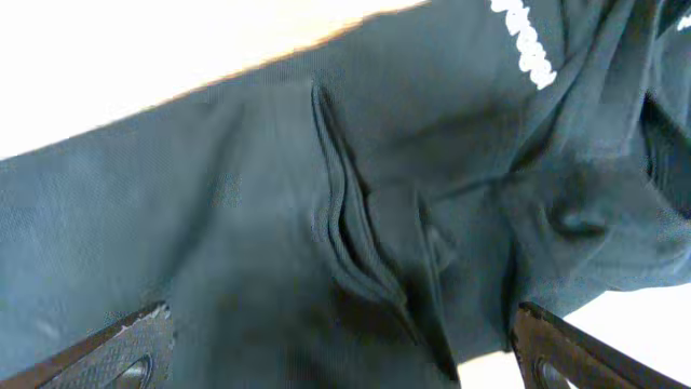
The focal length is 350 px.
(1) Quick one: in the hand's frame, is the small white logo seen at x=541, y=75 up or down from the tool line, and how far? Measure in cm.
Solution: 4.7 up
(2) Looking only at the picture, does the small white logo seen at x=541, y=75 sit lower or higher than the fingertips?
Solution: higher
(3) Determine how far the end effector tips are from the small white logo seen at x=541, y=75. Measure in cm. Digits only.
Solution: 18.1
